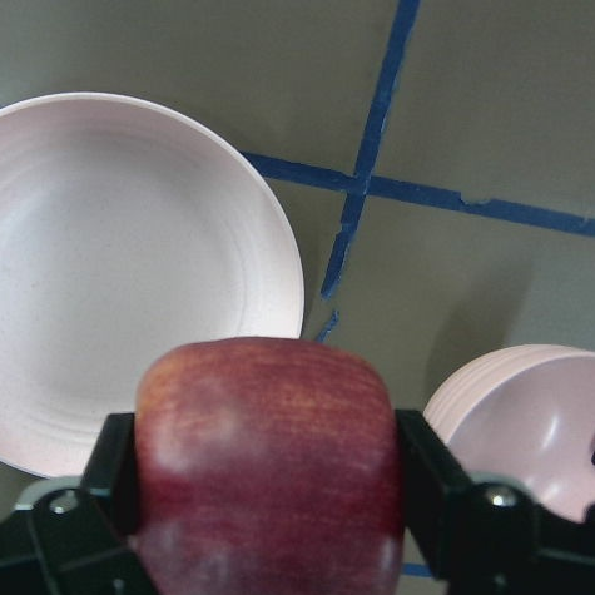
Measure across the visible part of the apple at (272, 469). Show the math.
Real size ≈ 6.0 cm
Opposite edges: (138, 469), (398, 469)
Apparent size = 398 - 138 = 260 px
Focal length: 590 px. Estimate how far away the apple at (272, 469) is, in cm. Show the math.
Distance = focal length · real size / apparent size = 590 · 6.0 / 260 = 13.6 cm
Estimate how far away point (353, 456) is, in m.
0.131
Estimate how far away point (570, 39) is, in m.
0.278
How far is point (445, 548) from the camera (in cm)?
11.6
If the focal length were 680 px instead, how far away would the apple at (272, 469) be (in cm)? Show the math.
Distance = focal length · real size / apparent size = 680 · 6.0 / 260 = 15.7 cm
